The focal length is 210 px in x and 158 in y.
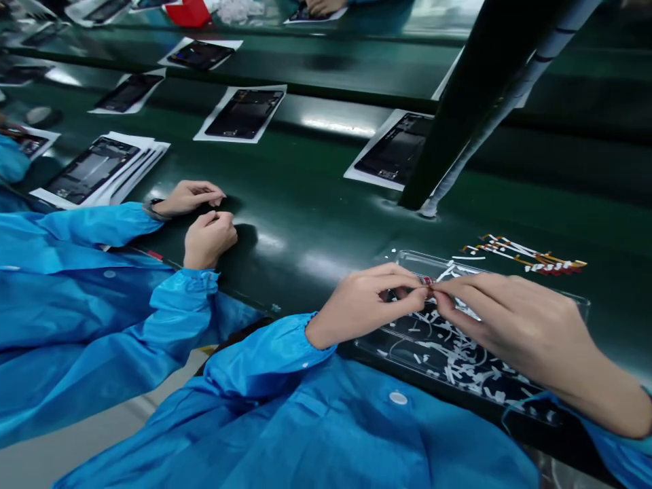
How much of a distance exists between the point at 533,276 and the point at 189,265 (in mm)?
576

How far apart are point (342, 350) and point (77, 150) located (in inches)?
37.68

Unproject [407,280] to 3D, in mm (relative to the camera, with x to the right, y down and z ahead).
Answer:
(86, 51, 223)

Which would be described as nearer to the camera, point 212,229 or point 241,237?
point 212,229

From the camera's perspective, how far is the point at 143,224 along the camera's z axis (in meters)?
0.459

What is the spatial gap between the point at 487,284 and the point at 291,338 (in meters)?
0.206

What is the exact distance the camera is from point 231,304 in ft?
1.894

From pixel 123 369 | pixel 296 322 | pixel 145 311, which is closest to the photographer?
pixel 296 322

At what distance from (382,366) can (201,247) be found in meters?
0.394

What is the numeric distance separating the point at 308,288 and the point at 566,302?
31.1 centimetres

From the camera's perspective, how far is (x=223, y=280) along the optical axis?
0.443m

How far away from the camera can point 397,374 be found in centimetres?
31.4

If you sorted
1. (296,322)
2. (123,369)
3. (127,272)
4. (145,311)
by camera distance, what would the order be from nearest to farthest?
(296,322) → (123,369) → (145,311) → (127,272)

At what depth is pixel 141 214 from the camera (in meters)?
0.453

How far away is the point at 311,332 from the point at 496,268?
33.5 centimetres

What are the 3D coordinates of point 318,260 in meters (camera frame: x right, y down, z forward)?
(-0.015, 0.040, 0.403)

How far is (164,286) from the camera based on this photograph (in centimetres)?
35.4

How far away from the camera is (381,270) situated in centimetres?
23.6

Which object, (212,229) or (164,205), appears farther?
(164,205)

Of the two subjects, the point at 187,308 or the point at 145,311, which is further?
the point at 145,311

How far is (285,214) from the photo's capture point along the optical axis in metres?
0.463

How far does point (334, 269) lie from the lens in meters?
0.388

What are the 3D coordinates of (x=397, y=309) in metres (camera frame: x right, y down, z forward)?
(0.070, 0.085, 0.209)
